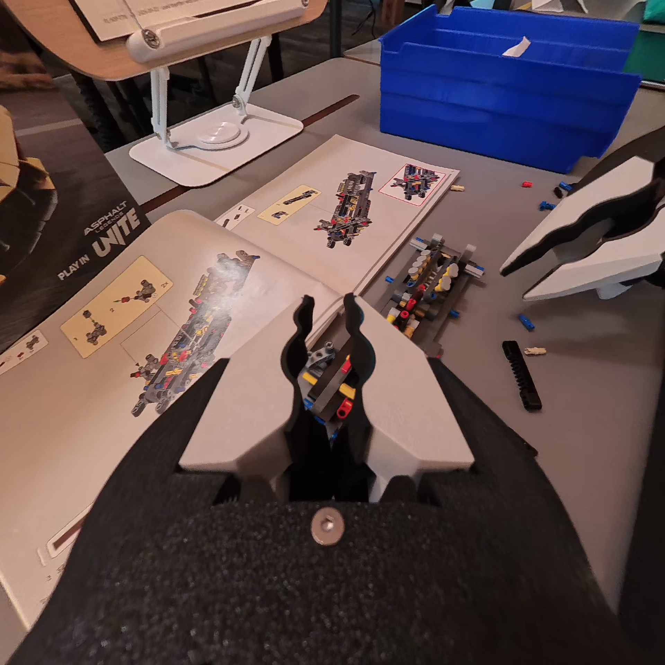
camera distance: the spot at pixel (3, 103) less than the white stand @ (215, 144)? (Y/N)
Y.

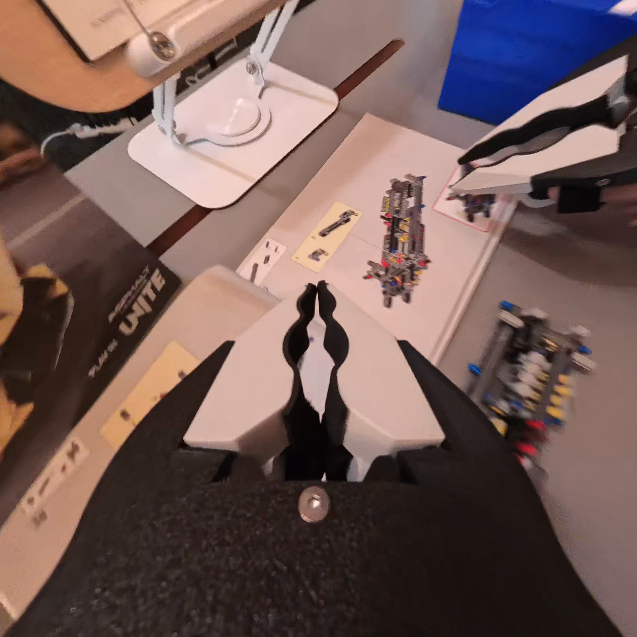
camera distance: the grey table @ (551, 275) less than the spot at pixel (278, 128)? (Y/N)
Y.

